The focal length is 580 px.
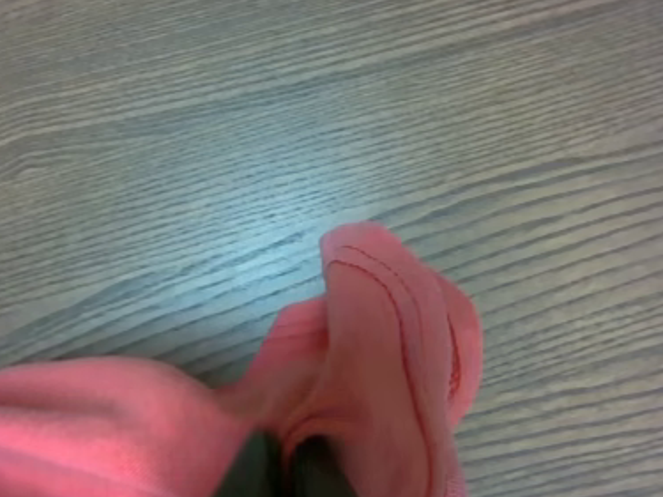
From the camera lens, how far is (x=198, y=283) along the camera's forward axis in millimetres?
332

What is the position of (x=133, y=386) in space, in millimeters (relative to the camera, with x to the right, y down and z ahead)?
(-107, 74, 300)

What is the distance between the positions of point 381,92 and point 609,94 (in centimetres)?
13.5

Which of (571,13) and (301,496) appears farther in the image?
(571,13)

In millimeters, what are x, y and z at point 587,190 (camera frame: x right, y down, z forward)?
(148, -34, 347)

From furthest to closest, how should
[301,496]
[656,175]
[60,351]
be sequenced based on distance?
1. [656,175]
2. [60,351]
3. [301,496]

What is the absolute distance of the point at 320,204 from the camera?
340mm

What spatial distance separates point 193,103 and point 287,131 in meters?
0.060

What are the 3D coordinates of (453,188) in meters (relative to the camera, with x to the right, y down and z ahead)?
(0.071, -0.035, 0.344)

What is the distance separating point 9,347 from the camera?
32.3 centimetres

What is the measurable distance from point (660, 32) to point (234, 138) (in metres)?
0.263

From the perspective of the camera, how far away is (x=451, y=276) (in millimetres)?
338

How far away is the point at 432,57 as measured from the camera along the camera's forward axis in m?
0.351

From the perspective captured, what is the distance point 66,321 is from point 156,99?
14.3cm

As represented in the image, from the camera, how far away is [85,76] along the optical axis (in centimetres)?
34.1

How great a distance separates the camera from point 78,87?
1.117ft

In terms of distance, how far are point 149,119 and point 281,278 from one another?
12.6 cm

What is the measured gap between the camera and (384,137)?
34.5 cm

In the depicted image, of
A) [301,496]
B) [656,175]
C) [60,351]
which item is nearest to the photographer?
[301,496]

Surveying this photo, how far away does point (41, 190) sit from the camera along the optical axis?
1.093ft

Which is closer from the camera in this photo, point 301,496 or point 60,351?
point 301,496

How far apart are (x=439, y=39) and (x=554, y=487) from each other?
0.267 m

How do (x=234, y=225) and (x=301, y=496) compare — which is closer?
(x=301, y=496)
